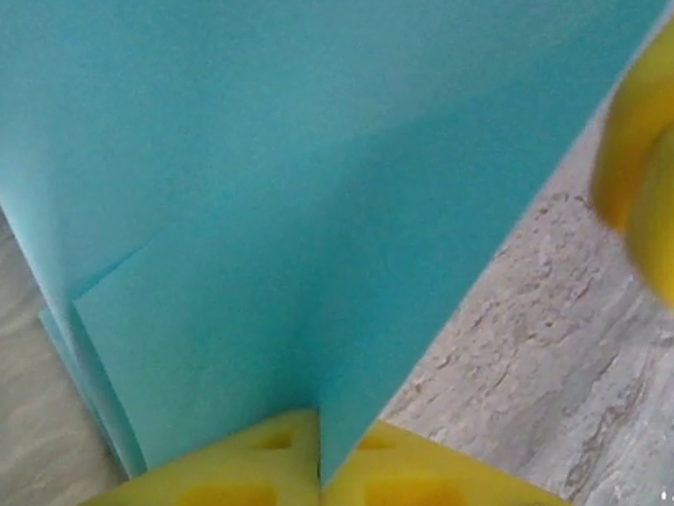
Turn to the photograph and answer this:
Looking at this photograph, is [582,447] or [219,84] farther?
[582,447]

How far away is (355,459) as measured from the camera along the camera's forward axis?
7.6 cm

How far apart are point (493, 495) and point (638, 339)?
0.132 metres

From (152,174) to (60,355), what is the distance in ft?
0.072

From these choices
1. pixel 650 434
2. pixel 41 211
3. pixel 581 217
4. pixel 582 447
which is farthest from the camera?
pixel 650 434

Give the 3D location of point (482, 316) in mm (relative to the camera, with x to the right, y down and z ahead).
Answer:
(28, 12, 126)

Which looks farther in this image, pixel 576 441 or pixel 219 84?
pixel 576 441

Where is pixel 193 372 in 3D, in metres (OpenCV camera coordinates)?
(-0.018, 0.014, 0.079)

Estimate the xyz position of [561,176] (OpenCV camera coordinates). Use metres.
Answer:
(0.047, -0.016, 0.138)

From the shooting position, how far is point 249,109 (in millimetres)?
76

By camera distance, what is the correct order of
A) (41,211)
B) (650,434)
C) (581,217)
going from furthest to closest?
(650,434), (581,217), (41,211)

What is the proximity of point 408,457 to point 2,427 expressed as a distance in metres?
0.044

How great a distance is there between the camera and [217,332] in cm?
8.0

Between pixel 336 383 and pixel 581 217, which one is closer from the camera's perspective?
pixel 336 383

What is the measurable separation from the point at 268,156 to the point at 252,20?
0.054 ft

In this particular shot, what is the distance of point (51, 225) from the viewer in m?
0.066

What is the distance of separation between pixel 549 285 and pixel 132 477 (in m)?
0.098

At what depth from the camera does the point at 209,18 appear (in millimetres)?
71

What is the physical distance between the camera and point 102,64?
65 mm

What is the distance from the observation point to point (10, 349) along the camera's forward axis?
0.214ft

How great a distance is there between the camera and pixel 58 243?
67mm

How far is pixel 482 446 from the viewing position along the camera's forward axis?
0.134 m
